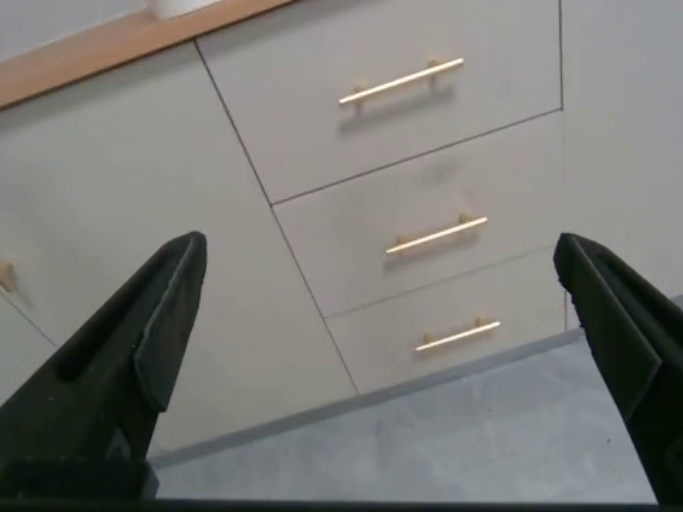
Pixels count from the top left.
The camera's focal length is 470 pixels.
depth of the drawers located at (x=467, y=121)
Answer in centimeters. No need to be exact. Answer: 60 cm
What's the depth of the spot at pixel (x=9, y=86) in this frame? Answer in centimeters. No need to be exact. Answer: 49 cm
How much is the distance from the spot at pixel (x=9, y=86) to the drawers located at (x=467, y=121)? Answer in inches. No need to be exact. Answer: 21 in
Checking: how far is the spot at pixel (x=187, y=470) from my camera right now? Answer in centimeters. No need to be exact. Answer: 98 cm
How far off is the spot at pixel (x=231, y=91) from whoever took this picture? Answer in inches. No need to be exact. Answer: 21 in
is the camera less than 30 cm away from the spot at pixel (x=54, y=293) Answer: no
